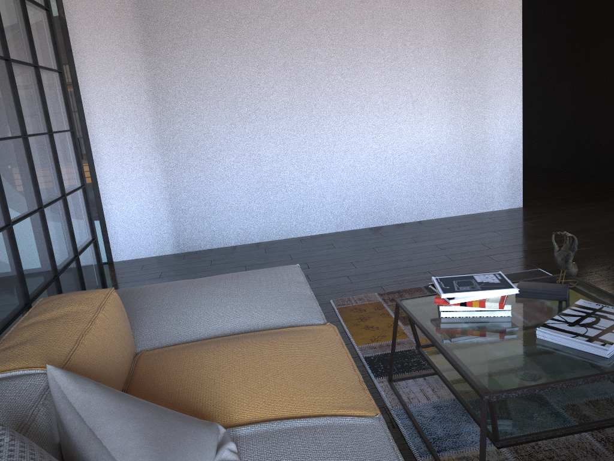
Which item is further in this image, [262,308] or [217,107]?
[217,107]

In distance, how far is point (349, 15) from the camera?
4625 millimetres

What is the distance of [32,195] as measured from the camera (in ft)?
8.87

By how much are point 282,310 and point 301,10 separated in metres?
3.21

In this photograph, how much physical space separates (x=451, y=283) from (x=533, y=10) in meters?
6.61

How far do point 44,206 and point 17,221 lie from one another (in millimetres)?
400

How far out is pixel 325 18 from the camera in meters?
4.60

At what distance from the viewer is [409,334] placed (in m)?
2.74

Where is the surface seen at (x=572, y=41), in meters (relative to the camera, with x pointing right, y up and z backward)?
(3.24, 2.35, -6.50)

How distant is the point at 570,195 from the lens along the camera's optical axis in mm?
5543

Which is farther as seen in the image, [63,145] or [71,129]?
[71,129]

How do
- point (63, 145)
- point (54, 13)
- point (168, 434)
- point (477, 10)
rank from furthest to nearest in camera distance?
point (477, 10) > point (54, 13) > point (63, 145) > point (168, 434)

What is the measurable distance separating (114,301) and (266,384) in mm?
678

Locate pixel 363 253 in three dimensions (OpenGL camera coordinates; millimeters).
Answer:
(451, -153, -4279)

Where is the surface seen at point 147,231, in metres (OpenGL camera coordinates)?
(-1.43, 0.02, -4.78)

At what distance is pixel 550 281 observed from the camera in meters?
2.17

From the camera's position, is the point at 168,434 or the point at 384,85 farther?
the point at 384,85

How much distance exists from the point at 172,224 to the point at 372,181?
1878 mm

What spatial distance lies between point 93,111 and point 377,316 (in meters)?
3.05

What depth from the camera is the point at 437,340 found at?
5.79ft

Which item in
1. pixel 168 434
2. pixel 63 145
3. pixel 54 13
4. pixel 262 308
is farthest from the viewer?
pixel 54 13

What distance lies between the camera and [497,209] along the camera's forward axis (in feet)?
17.2

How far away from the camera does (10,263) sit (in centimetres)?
235
